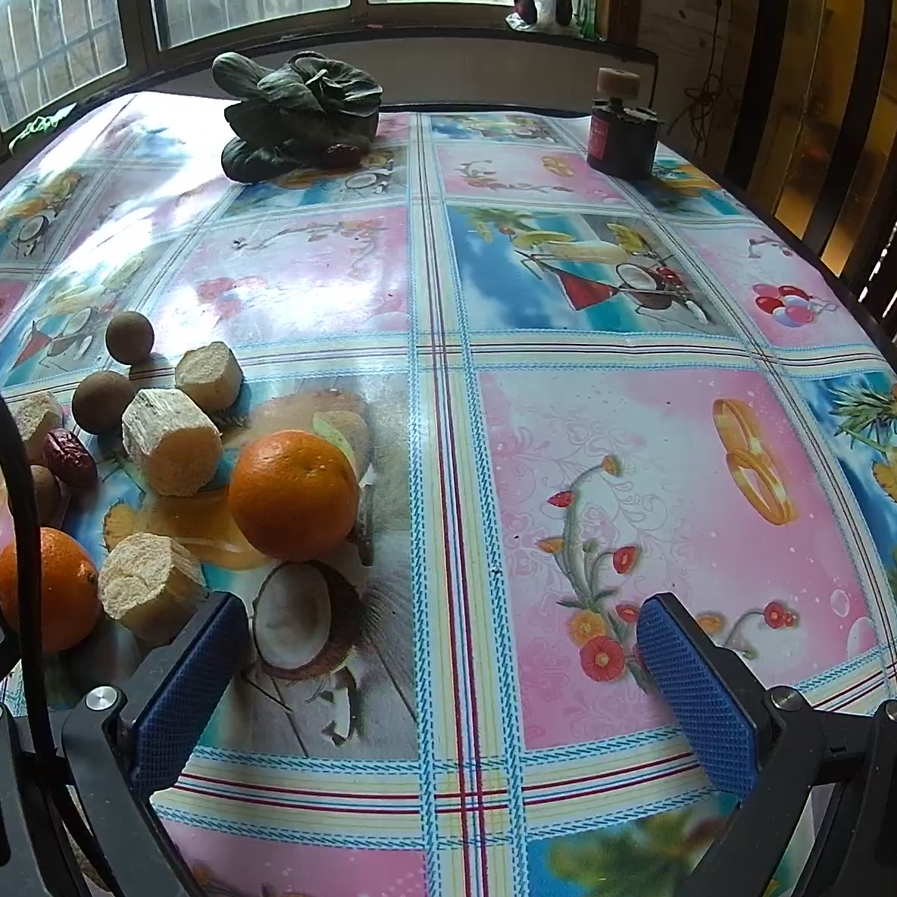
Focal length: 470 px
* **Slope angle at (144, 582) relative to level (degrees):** 12°
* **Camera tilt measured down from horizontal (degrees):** 53°
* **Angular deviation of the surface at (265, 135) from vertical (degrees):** 18°
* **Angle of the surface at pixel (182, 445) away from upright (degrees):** 22°
